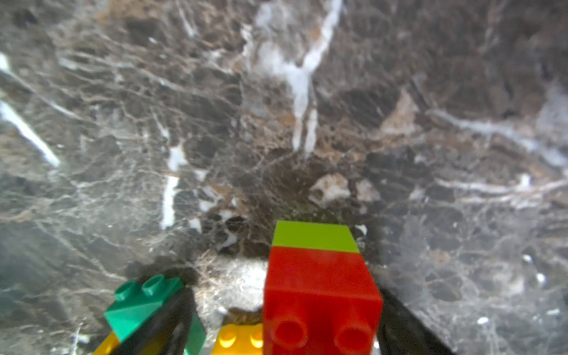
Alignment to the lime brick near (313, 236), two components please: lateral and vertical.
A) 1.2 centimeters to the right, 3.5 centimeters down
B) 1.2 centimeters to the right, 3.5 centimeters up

B) 1.2 centimeters to the right, 3.5 centimeters up

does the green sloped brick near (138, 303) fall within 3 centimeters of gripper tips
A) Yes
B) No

B) No

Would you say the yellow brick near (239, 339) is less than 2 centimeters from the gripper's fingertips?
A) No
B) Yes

A) No

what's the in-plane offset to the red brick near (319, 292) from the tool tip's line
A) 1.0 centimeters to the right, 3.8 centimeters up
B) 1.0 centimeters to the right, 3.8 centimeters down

A) 1.0 centimeters to the right, 3.8 centimeters up

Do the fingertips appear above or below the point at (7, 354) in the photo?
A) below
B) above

B) above

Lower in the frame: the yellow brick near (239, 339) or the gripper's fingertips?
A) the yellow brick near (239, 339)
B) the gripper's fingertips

A) the yellow brick near (239, 339)

